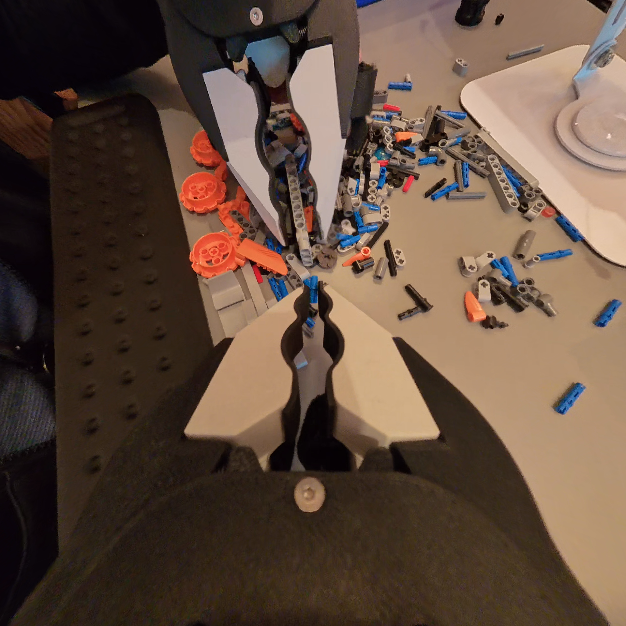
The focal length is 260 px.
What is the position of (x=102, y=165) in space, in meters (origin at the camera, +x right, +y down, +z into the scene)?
(-0.183, -0.128, 0.228)

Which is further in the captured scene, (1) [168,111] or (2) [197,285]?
(1) [168,111]

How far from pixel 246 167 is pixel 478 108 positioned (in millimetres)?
240

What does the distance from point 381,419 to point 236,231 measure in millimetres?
191

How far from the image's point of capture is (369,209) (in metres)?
0.22

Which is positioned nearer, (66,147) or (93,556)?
(93,556)

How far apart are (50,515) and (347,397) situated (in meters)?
0.21

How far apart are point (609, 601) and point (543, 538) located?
0.17 meters

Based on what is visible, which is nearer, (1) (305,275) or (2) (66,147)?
(1) (305,275)

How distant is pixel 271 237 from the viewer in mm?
211

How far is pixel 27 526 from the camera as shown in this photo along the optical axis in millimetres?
147

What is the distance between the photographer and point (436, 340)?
0.18m

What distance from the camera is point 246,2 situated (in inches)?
4.72

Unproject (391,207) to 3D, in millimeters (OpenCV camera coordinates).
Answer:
(66, -89, 221)

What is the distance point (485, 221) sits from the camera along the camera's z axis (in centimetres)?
21.1

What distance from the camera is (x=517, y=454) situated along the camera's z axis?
157mm

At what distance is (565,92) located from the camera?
24.9 cm
